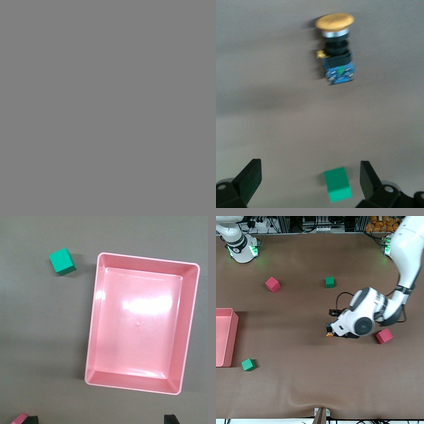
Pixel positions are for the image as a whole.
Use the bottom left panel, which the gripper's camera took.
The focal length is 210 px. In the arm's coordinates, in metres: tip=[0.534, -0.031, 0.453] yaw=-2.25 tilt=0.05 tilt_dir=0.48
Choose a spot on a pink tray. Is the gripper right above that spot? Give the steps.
Pink tray: pixel (188, 325)
Spot straight below the gripper: (117, 345)
Offset right in the picture ~ 0.177 m
Offset up in the picture ~ 0.057 m
Picture right, in the arm's axes = (cos(yaw), sin(yaw)) = (cos(-2.25), sin(-2.25)) = (-0.628, -0.778)
Picture up, in the arm's axes = (-sin(yaw), cos(yaw)) = (0.778, -0.628)
Move = offset right * picture right + offset up * picture up = 0.177 * (-0.628, -0.778) + 0.057 * (0.778, -0.628) = (-0.067, -0.174) m
Target = tip + move = (0.534, -0.031) + (-0.067, -0.174) = (0.467, -0.205) m
Length of the move = sqrt((-0.067)**2 + (-0.174)**2) = 0.186 m
Lined up (within 0.02 m)? 0.186 >= 0.02, so no
